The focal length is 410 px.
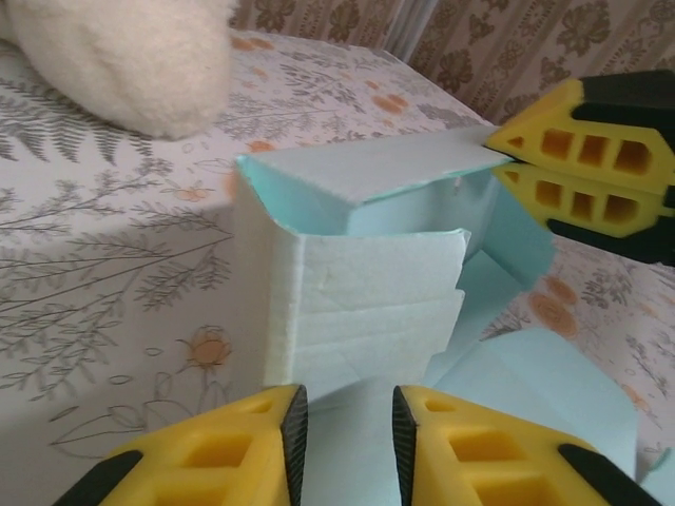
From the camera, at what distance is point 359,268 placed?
8.2 centimetres

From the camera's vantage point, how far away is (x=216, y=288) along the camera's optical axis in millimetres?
192

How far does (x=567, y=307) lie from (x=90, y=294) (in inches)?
12.22

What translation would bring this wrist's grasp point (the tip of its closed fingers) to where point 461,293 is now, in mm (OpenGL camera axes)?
(27, 25, -5)

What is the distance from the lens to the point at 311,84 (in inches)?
17.12

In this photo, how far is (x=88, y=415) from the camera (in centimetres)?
13.4

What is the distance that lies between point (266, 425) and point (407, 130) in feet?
1.39

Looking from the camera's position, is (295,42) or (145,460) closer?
(145,460)

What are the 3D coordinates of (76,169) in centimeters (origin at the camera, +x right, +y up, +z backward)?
(-13.8, 4.4, -21.2)

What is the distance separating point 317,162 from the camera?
4.25 inches

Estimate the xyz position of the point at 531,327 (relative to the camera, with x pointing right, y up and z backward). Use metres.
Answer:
(0.126, -0.049, -0.270)

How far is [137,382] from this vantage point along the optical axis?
0.484 ft

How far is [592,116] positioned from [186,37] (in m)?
0.19

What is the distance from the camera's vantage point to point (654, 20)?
517mm

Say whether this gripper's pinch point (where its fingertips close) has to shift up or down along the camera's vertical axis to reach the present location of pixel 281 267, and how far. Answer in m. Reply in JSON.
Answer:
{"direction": "up", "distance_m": 0.032}

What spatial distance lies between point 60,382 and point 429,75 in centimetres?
74.5

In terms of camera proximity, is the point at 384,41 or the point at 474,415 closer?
the point at 474,415

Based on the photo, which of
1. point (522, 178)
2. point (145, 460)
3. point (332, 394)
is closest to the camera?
point (145, 460)

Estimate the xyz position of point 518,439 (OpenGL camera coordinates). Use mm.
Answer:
(28, -30, -65)

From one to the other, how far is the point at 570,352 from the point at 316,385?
230mm

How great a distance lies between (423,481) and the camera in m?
0.07

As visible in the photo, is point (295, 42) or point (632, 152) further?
point (295, 42)

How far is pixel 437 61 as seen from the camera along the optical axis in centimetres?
71.9

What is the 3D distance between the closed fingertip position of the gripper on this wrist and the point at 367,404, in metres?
0.01

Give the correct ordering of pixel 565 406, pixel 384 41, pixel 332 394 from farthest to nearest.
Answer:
pixel 384 41 → pixel 565 406 → pixel 332 394

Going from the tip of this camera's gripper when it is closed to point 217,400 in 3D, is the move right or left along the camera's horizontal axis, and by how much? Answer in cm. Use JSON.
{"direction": "left", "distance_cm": 4.8}

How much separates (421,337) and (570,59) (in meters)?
0.65
